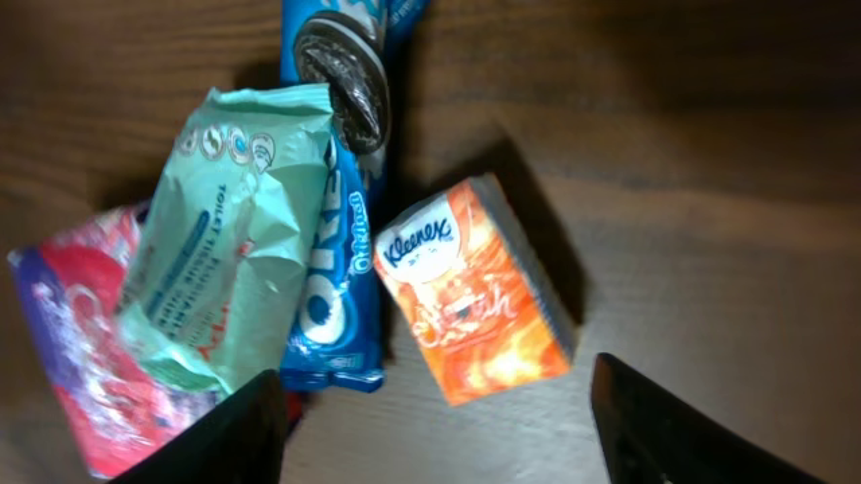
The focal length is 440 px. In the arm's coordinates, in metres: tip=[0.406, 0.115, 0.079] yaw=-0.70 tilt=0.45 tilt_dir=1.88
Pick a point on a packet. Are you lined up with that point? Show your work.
Packet: at (455, 262)
Going straight down, the gripper lands at: (492, 312)
Gap right in the image ≈ -0.013 m
Gap up in the image ≈ 0.015 m
Image right, in the arm's axes = (cos(yaw), sin(yaw)) = (cos(-0.70), sin(-0.70)) = (0.765, -0.644)
Image up, in the arm's axes = (-sin(yaw), cos(yaw)) = (0.644, 0.765)
Move = gap right · image right + gap up · image up = -0.013 · (0.765, -0.644) + 0.015 · (0.644, 0.765) = (0.000, 0.020) m
Goal = tip + move = (0.406, 0.115) + (0.000, 0.020) = (0.406, 0.135) m
Length of the move = √(0.000² + 0.020²) = 0.02000 m
Lined up (within 0.02 m)? 0.02000 ≥ 0.02, so no
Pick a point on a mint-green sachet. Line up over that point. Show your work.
Mint-green sachet: at (217, 274)
Going straight down, the gripper lands at: (492, 312)
Gap right in the image ≈ -0.094 m
Gap up in the image ≈ 0.009 m
Image right, in the arm's axes = (cos(yaw), sin(yaw)) = (cos(-0.70), sin(-0.70)) = (0.765, -0.644)
Image up, in the arm's axes = (-sin(yaw), cos(yaw)) = (0.644, 0.765)
Move = gap right · image right + gap up · image up = -0.094 · (0.765, -0.644) + 0.009 · (0.644, 0.765) = (-0.066, 0.067) m
Goal = tip + move = (0.406, 0.115) + (-0.066, 0.067) = (0.340, 0.182) m
Length of the move = √((-0.066)² + 0.067²) = 0.094 m
Already lined up (within 0.02 m)? 0.094 ≥ 0.02, so no
